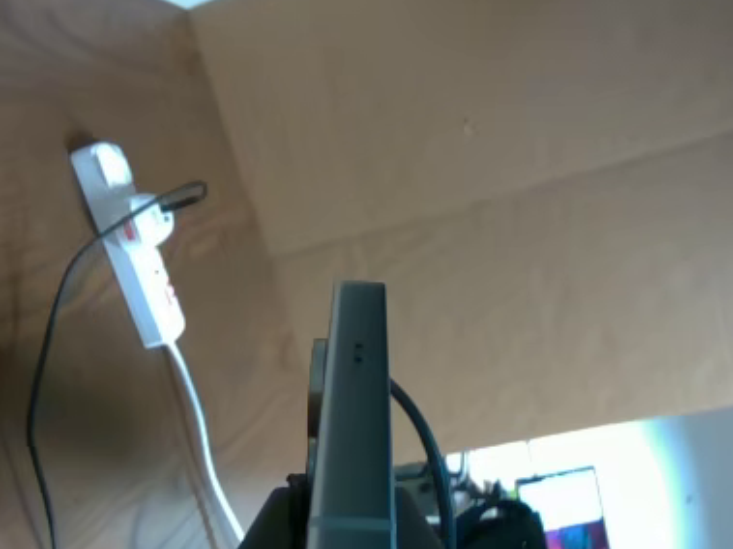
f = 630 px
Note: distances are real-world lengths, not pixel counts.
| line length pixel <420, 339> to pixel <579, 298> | 9.9 in |
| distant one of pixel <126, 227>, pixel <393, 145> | pixel <393, 145> |
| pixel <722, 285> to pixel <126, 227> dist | 32.0 in |
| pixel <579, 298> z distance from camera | 37.9 in |
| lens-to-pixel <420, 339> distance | 40.4 in |
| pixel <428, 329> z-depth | 40.2 in |
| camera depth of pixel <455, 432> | 41.5 in |
